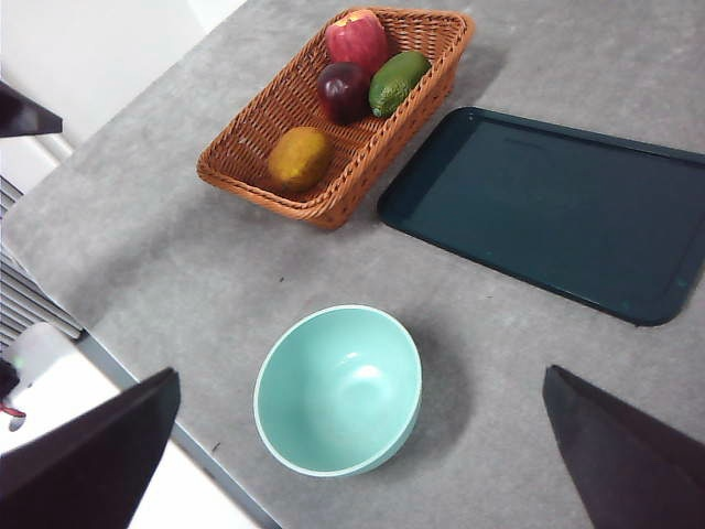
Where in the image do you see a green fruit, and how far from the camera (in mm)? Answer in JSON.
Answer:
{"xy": [398, 82], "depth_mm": 499}

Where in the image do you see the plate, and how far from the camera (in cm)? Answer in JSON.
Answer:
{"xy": [551, 208], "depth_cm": 42.0}

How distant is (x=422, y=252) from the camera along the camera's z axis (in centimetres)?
44.1

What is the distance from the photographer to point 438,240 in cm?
43.7

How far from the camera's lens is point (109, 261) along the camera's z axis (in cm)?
57.2

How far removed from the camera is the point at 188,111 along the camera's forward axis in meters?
0.707

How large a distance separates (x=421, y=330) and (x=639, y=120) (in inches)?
10.84

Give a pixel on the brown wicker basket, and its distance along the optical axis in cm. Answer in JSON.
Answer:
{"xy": [430, 83], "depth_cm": 47.6}

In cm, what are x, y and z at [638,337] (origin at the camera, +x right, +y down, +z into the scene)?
(19.1, 5.2, 34.4)

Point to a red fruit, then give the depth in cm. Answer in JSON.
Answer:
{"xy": [357, 39], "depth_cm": 54.2}

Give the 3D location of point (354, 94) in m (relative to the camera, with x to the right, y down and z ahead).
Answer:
(-0.008, -0.177, 0.520)

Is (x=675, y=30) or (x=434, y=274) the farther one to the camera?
(x=675, y=30)

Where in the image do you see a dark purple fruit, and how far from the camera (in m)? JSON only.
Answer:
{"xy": [342, 88], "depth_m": 0.516}

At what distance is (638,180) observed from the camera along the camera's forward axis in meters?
0.410

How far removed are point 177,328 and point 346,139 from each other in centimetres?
26.5

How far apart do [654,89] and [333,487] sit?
0.447 metres

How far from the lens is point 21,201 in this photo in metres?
0.714

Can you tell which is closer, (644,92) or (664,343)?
(664,343)

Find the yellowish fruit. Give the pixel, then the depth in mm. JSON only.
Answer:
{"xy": [300, 159], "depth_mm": 489}

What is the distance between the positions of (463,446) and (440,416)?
0.087 ft

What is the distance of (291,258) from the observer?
48.7 centimetres

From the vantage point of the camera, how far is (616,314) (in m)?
0.354

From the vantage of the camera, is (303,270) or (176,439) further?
(303,270)
